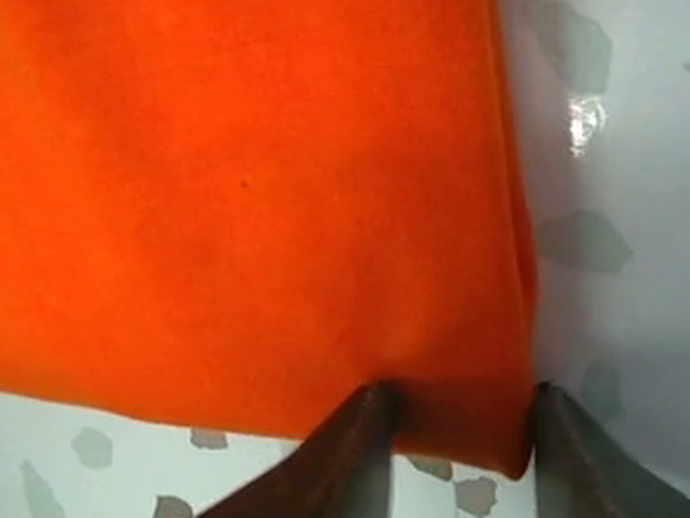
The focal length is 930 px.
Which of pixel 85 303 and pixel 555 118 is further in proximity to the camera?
pixel 85 303

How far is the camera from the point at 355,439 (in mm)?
117

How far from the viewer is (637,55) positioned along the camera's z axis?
11.8cm

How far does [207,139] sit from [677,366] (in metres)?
0.080

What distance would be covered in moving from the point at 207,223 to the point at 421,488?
62mm

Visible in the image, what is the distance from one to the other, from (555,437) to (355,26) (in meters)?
0.062

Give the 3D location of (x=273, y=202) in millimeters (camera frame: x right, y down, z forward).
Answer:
(-11, -9, 148)

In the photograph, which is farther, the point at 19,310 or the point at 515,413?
the point at 19,310

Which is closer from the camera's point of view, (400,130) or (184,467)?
(400,130)

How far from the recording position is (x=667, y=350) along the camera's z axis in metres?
0.132

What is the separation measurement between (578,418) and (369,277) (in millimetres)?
41

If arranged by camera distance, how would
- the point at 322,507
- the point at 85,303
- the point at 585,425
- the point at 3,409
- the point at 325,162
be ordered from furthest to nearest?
1. the point at 3,409
2. the point at 85,303
3. the point at 325,162
4. the point at 585,425
5. the point at 322,507

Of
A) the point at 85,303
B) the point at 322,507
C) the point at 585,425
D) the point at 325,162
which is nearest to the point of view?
the point at 322,507

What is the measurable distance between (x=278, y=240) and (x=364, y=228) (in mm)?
16

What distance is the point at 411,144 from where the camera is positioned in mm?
132

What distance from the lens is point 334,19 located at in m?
0.129

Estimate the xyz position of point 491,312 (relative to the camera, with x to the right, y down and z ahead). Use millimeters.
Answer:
(22, 8, 138)

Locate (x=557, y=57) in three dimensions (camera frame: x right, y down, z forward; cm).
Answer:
(2.9, -2.7, 12.4)

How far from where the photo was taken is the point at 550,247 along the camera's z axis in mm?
136

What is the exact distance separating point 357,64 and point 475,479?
3.01 inches

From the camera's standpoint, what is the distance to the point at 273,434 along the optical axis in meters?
0.176

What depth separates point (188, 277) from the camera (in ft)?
0.535

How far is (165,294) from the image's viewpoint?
0.167m
